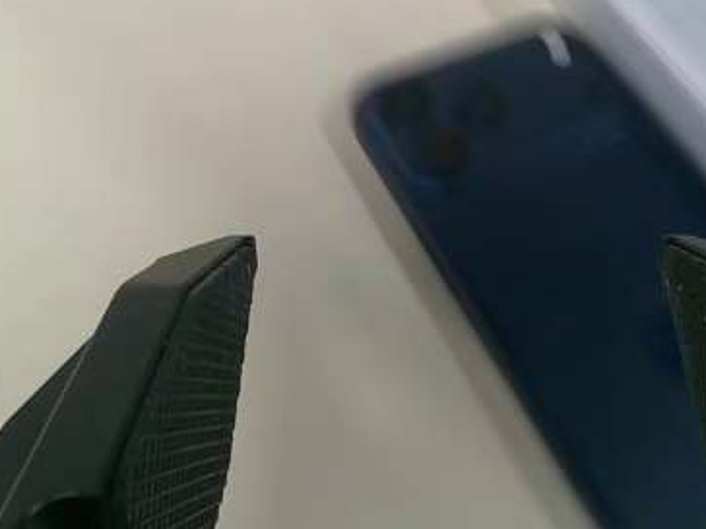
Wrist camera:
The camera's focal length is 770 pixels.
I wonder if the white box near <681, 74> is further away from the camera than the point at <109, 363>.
yes
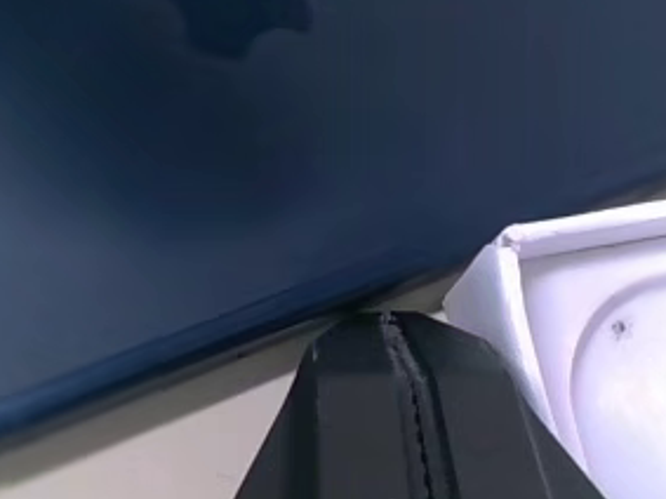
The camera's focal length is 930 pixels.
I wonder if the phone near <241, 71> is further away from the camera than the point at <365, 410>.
yes
